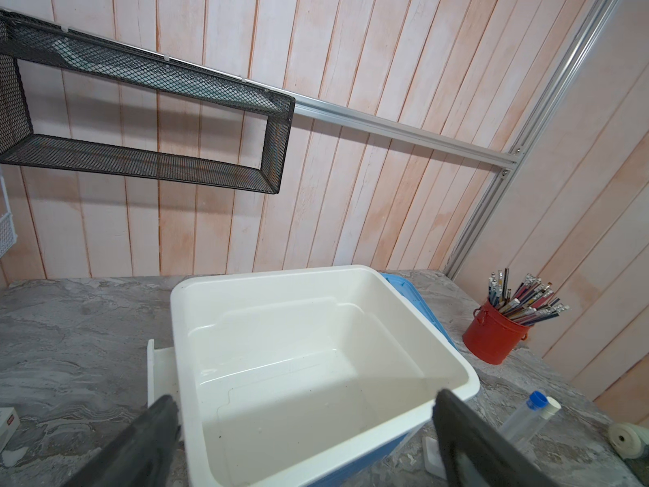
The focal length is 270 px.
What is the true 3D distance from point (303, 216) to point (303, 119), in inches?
Around 8.0 inches
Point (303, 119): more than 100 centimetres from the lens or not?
No
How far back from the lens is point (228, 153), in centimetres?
Around 51.9 centimetres
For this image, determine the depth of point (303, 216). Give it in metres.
Around 0.657 metres
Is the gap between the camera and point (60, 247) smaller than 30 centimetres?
No
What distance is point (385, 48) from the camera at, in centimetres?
Around 56.3 centimetres
